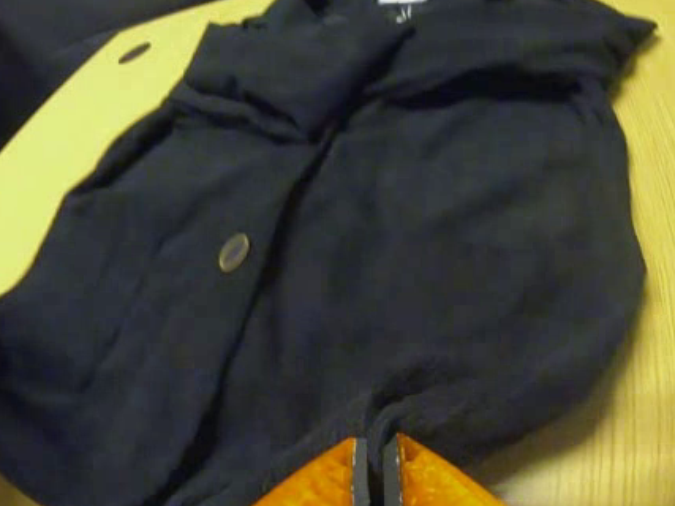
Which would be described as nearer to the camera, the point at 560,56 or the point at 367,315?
the point at 367,315

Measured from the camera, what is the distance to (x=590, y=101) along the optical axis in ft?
0.871

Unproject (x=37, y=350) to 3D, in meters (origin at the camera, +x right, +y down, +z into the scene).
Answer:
(-0.169, 0.059, 0.252)

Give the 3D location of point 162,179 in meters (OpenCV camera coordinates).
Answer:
(-0.118, -0.058, 0.336)

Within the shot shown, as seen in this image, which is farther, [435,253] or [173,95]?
[173,95]

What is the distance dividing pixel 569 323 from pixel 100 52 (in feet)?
2.698

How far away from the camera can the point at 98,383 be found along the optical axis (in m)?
0.238

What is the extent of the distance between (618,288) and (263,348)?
0.152 meters

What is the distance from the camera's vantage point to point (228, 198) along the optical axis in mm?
300

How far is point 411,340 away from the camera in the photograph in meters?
0.204

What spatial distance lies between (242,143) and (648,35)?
31.2 cm

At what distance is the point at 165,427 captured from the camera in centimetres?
20.3

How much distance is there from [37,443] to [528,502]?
0.725 feet

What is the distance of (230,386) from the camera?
0.212m

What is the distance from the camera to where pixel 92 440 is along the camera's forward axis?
212 mm

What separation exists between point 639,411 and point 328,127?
245mm

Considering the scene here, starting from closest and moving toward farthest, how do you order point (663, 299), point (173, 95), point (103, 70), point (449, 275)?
1. point (663, 299)
2. point (449, 275)
3. point (173, 95)
4. point (103, 70)

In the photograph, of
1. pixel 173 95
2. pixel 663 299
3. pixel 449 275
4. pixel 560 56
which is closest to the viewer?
pixel 663 299

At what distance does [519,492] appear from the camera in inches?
6.06

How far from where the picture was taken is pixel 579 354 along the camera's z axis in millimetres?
168

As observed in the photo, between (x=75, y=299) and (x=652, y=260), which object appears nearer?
(x=652, y=260)

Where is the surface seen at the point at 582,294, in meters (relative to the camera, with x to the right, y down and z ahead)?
(0.098, 0.018, 0.192)

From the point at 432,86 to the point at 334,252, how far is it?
14.2cm
